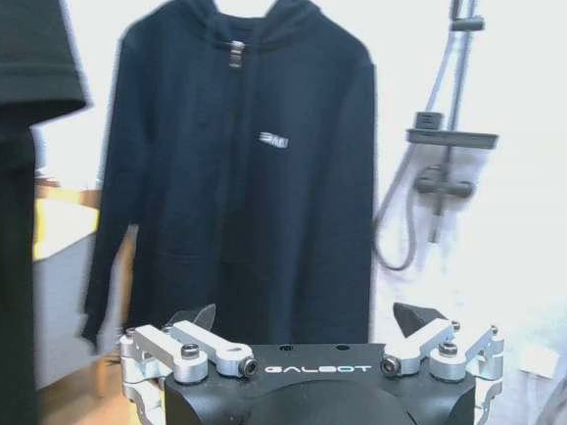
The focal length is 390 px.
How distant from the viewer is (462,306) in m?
1.378

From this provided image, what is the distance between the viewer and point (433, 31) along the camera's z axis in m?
1.330

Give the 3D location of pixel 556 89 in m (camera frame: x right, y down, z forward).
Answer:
(0.856, -0.385, 1.206)

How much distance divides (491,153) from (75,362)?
179.4 cm

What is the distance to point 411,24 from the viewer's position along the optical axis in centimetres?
135.5

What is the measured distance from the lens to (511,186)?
1.280 m

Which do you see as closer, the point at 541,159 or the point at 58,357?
the point at 541,159

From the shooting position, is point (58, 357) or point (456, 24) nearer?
point (456, 24)

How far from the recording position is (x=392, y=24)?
138.2cm

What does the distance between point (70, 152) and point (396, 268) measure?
1.800 meters

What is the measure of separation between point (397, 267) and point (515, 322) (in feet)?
1.428

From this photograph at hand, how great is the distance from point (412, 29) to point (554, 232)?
83.5 centimetres

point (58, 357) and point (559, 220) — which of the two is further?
point (58, 357)

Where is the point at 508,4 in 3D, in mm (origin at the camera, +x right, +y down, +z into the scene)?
(718, -664, 1235)

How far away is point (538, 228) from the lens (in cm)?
126.2

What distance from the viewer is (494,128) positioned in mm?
1284

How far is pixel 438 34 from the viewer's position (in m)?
1.325

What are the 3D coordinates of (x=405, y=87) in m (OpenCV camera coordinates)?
(0.437, -0.446, 1.384)

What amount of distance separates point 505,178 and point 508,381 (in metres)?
0.704

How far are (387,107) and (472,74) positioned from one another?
0.958 ft

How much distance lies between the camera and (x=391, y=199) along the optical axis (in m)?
1.438
